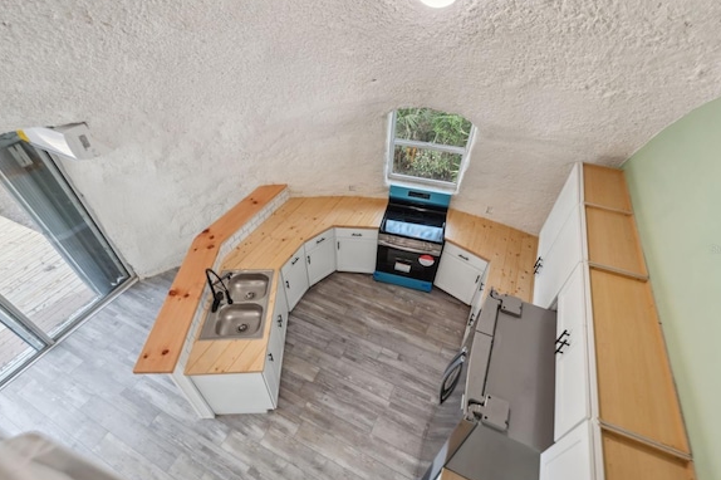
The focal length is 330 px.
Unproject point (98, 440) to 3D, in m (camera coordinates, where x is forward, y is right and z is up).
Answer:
(2.30, -1.91, -1.46)

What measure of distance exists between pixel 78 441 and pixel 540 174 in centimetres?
399

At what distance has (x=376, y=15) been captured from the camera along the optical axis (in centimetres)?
194

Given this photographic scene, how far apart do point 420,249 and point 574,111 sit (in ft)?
4.96

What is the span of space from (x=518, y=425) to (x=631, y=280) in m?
0.94

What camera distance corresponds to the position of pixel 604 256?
5.72ft

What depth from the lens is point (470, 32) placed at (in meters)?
1.94

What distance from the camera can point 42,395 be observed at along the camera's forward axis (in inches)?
99.6

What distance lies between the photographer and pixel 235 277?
2605 mm

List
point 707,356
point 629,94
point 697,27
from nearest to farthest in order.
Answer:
point 707,356 → point 697,27 → point 629,94

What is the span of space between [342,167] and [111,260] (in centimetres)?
245

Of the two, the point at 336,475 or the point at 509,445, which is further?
the point at 336,475

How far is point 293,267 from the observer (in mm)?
2871

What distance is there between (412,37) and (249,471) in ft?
9.94

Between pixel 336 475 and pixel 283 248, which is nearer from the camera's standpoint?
pixel 336 475

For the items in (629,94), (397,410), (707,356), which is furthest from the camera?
(397,410)

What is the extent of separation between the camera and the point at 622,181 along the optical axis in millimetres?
2238

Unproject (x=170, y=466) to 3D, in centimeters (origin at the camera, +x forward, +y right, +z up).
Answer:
(220, -132, -157)

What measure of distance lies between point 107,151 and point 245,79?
110cm

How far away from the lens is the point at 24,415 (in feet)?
7.95

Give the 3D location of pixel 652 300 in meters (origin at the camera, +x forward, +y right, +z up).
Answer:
(1.60, 1.39, -0.29)

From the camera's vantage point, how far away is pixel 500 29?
188 centimetres

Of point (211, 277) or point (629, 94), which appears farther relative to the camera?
point (211, 277)
